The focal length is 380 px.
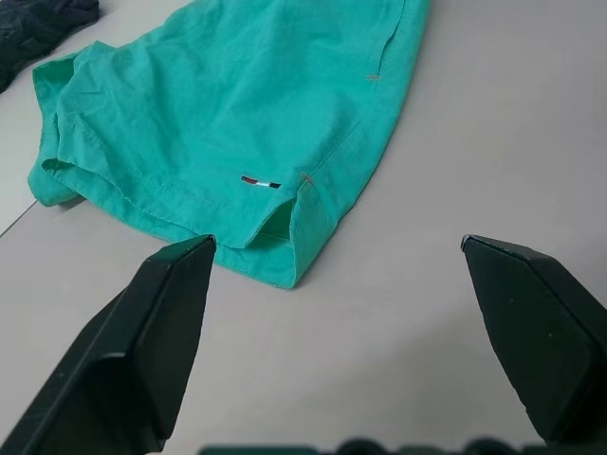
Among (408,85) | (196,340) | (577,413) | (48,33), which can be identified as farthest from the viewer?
(48,33)

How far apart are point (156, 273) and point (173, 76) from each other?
275 millimetres

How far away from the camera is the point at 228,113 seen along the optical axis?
11.01 inches

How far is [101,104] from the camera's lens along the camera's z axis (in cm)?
28.0

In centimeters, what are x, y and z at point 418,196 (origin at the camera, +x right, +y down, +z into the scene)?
(6.3, -1.8, 20.5)

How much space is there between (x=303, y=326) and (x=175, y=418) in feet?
0.38

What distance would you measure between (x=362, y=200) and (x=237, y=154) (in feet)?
0.34

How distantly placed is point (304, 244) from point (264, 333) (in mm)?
49

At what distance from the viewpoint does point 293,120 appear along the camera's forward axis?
10.13 inches

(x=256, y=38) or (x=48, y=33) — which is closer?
(x=256, y=38)

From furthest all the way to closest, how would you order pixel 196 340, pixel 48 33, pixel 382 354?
1. pixel 48 33
2. pixel 382 354
3. pixel 196 340

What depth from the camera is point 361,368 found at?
165mm

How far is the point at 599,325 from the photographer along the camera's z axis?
0.06 m

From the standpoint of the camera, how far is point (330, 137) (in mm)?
228

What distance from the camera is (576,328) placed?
6.1 centimetres

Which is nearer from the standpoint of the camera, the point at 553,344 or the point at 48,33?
the point at 553,344

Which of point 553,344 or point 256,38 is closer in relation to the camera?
point 553,344

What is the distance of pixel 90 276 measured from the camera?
0.806ft

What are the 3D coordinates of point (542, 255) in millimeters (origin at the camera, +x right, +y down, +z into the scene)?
(50, 5, 77)

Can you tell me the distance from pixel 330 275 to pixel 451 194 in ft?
0.26

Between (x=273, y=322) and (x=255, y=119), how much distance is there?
152 millimetres

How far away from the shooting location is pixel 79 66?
0.956 feet

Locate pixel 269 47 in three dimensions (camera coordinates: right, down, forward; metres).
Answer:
(-0.025, -0.138, 0.280)
